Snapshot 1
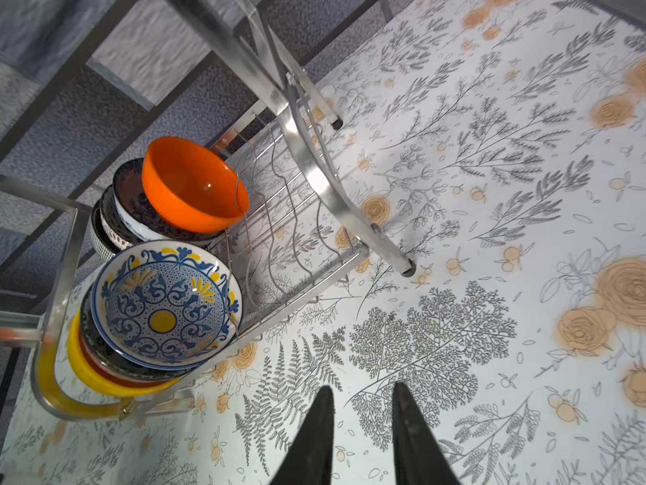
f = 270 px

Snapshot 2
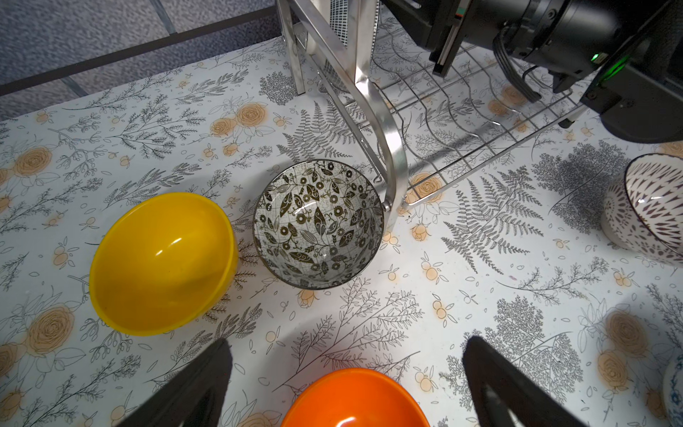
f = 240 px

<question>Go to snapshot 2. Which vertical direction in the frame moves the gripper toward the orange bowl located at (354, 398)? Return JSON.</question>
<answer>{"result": "down"}</answer>
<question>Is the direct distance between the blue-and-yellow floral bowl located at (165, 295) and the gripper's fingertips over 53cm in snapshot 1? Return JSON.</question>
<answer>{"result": false}</answer>
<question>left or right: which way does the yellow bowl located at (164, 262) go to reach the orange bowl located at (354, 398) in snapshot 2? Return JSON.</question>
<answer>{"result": "right"}</answer>
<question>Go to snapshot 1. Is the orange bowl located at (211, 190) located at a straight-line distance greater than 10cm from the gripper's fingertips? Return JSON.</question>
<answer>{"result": true}</answer>
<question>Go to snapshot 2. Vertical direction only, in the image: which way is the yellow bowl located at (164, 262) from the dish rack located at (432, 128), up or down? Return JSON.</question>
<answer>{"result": "down"}</answer>
